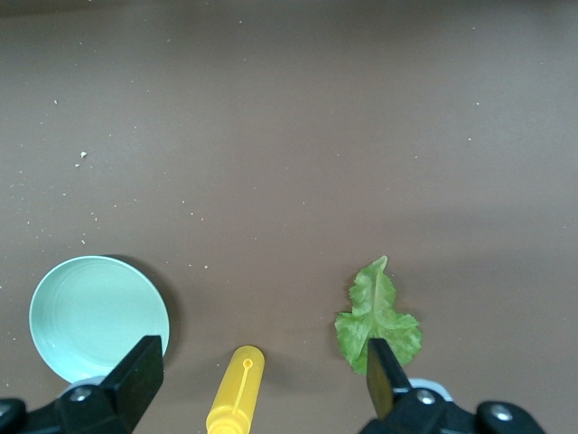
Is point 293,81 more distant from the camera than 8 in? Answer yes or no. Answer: Yes
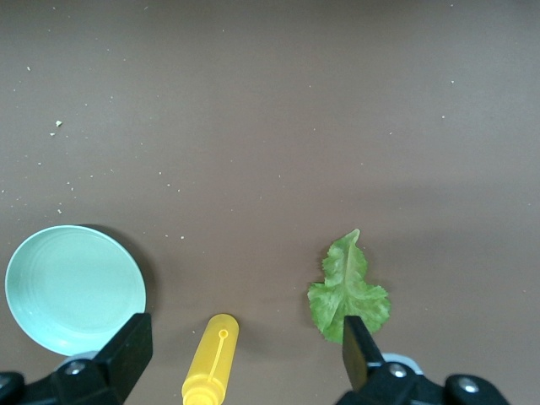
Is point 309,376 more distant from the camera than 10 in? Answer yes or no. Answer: Yes
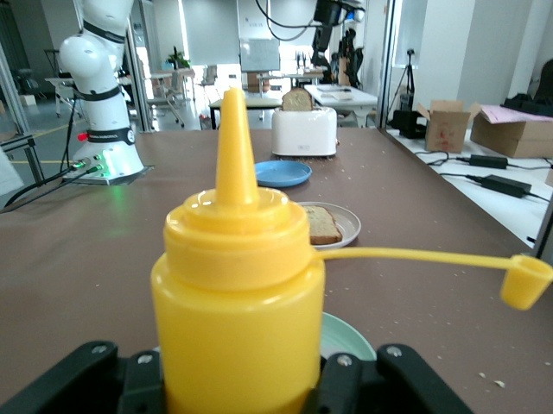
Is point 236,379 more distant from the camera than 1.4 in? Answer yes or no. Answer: Yes
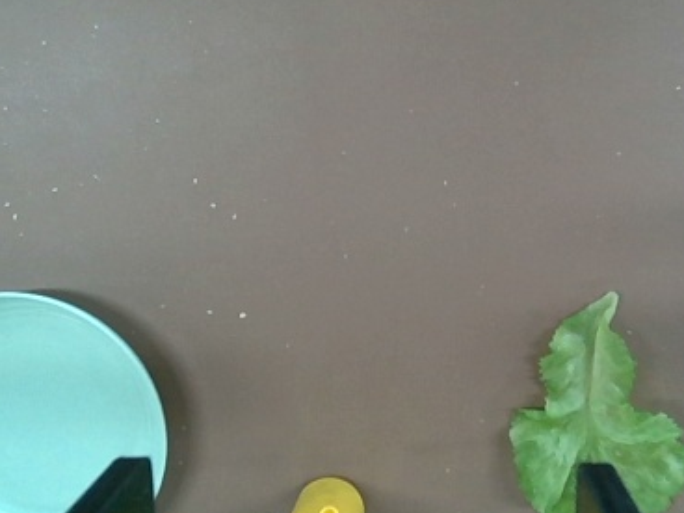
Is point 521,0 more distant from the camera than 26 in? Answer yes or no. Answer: No
